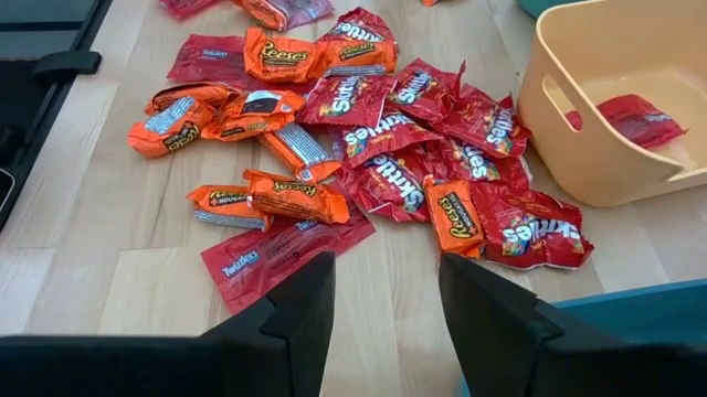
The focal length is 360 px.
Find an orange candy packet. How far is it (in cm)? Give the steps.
Pixel: (283, 196)
Edge pixels: (249, 188), (348, 210)
Size in the image = √((348 − 249)² + (210 − 188)²) = 101 px
Real size ≈ 7.1 cm
Depth = focal length × real size / size in the image = 360 × 7.1 / 101 = 25.3 cm
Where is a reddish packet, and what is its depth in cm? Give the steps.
Pixel: (251, 263)
Edge pixels: (216, 284), (359, 210)
Size in the image = √((359 − 216)² + (284 − 210)²) = 161 px
Real size ≈ 10.8 cm
Depth = focal length × real size / size in the image = 360 × 10.8 / 161 = 24.1 cm
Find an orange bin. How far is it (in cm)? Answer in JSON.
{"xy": [616, 47], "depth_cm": 30.1}
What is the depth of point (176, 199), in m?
0.27
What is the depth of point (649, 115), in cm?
29.7
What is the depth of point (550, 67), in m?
0.24
